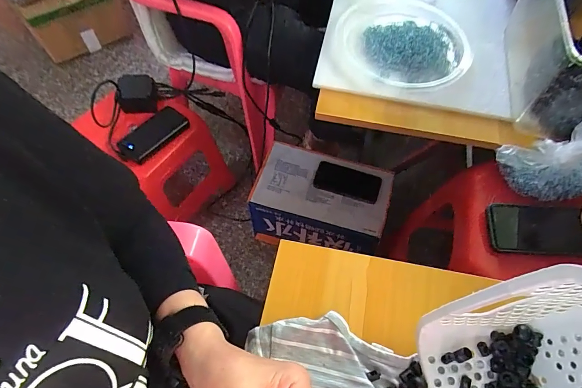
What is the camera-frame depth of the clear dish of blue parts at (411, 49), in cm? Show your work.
Edge pixels: (333, 46), (470, 46)
Physical size across the view ≈ 23.8 cm
Size in the image = 470 - 333 = 137 px
Focal length ≈ 340 px
Depth = focal length × physical size / size in the image = 340 × 23.8 / 137 = 59.1 cm
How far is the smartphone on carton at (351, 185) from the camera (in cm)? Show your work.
Edge pixels: (314, 172), (380, 191)
Physical size across the view ≈ 17.3 cm
Size in the image = √((380 - 314)² + (191 - 172)²) = 69 px
Depth = focal length × physical size / size in the image = 340 × 17.3 / 69 = 85.2 cm
